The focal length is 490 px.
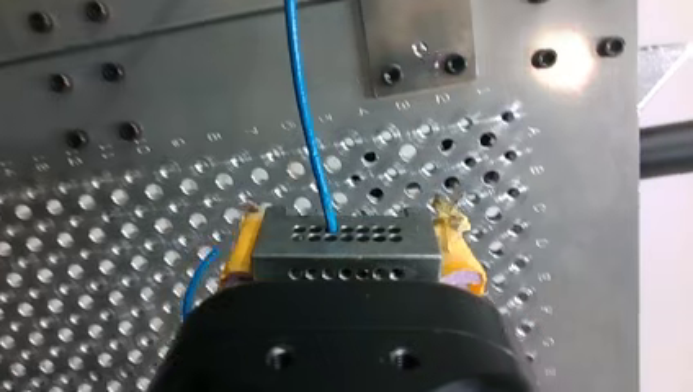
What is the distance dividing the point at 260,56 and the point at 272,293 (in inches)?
8.26

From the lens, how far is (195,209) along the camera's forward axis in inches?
11.64

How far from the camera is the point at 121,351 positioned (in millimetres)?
325

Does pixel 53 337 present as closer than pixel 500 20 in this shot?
No

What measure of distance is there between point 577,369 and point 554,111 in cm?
15.9

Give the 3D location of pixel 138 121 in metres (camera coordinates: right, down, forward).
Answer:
(-0.121, -0.051, 0.284)

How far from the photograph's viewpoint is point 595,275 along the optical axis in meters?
0.29

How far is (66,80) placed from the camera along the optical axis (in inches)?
11.04

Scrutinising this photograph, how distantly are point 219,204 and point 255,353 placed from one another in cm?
23.0

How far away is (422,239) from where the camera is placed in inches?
4.42

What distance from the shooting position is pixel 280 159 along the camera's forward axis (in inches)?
11.17

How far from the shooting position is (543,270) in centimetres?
28.8

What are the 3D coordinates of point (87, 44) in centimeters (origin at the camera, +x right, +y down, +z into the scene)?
(-14.6, -9.2, 27.6)

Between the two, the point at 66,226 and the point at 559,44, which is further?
the point at 66,226

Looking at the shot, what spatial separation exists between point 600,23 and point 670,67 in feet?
0.21

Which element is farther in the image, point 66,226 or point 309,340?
point 66,226

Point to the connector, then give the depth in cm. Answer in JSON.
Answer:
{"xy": [348, 244], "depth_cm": 11.0}

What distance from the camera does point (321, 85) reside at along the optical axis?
0.889ft

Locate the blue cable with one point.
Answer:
(309, 123)
